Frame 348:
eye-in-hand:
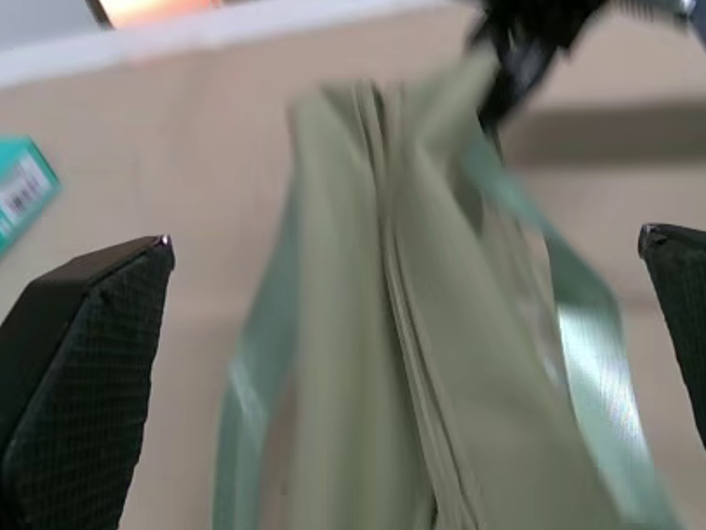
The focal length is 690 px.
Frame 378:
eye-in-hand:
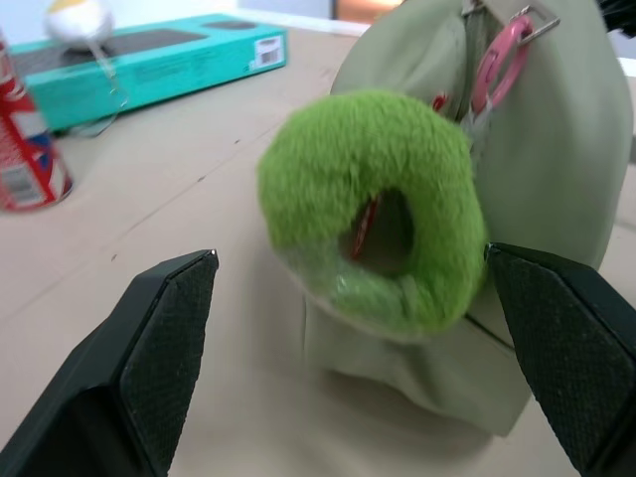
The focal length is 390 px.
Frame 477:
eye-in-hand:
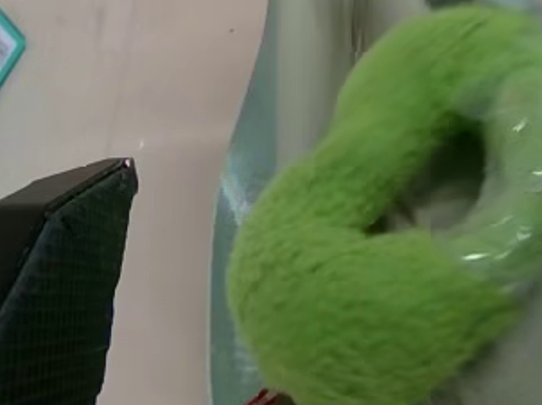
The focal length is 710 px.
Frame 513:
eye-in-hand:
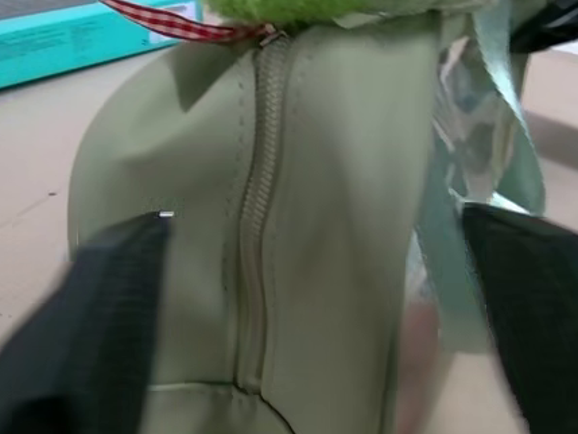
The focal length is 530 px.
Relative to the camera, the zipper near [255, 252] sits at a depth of 121mm.
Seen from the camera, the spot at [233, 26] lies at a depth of 119mm.
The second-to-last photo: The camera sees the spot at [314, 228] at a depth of 109mm.
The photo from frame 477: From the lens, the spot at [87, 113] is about 435mm away.
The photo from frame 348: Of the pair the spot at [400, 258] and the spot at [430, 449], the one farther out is the spot at [400, 258].
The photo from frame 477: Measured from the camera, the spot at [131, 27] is 468mm away.
